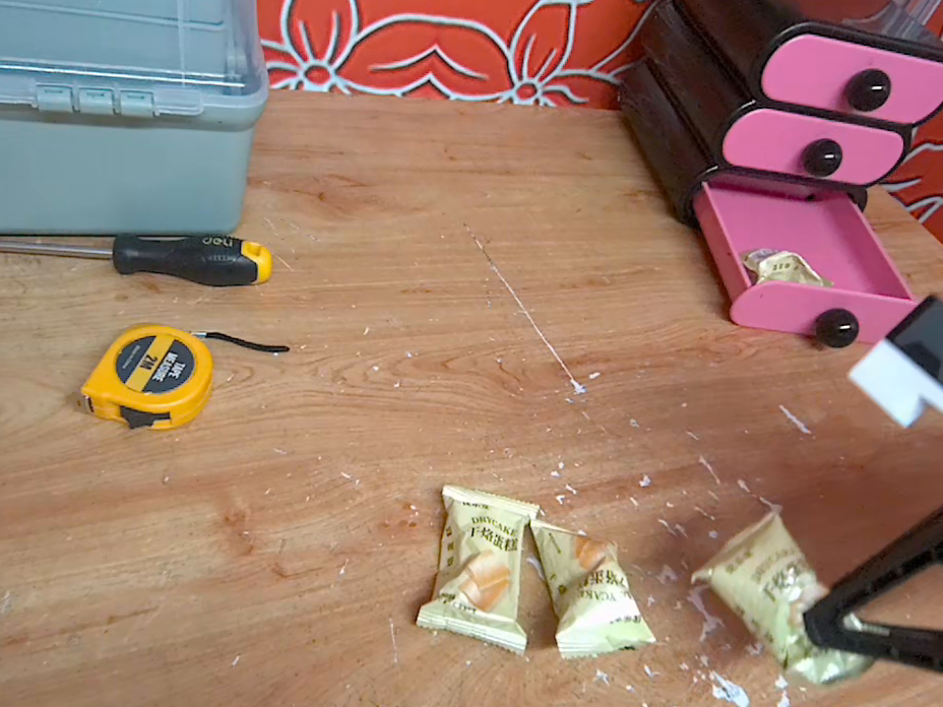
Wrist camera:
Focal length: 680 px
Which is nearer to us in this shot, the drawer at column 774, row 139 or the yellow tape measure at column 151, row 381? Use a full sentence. Depth-wise, of the drawer at column 774, row 139 and the yellow tape measure at column 151, row 381, the nearer is the yellow tape measure.
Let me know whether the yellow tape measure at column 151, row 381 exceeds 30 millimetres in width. yes
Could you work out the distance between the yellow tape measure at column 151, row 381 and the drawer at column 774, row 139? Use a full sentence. Measured in 3D, the distance from the yellow tape measure at column 151, row 381 to the drawer at column 774, row 139 is 526 millimetres.
